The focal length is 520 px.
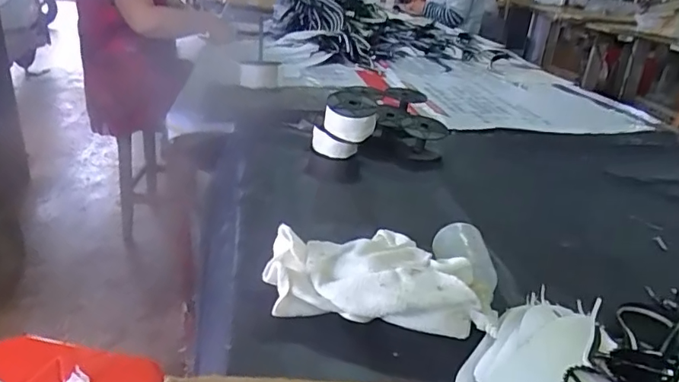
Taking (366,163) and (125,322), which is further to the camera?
(125,322)

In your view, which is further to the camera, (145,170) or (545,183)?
(145,170)

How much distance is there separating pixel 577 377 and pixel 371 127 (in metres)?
0.584

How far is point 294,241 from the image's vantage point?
58.4cm

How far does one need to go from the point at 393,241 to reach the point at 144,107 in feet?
4.314

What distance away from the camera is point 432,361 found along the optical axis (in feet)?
1.736

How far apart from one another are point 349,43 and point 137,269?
1123 mm

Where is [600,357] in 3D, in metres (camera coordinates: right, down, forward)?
(0.248, 0.158, 0.489)

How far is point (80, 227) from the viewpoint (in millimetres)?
2090

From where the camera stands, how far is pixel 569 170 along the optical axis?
3.649 feet

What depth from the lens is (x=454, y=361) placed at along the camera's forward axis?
52.9cm

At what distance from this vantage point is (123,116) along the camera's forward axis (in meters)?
1.745

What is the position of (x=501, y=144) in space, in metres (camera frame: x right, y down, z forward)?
(0.361, -0.104, 1.150)

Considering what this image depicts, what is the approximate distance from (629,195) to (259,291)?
31.00 inches

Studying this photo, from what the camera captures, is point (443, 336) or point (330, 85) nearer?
point (443, 336)

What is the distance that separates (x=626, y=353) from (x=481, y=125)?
0.798 metres

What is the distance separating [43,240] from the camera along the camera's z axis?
6.796 feet

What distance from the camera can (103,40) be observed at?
1.728m

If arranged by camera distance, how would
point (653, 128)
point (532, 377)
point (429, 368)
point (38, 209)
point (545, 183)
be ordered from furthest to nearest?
point (38, 209)
point (653, 128)
point (545, 183)
point (429, 368)
point (532, 377)

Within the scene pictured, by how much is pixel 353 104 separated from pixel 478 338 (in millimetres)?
510

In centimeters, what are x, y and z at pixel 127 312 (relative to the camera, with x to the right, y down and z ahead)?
(-73.6, 42.2, 178.9)

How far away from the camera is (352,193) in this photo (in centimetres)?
88.7

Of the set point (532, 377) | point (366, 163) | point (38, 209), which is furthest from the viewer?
point (38, 209)
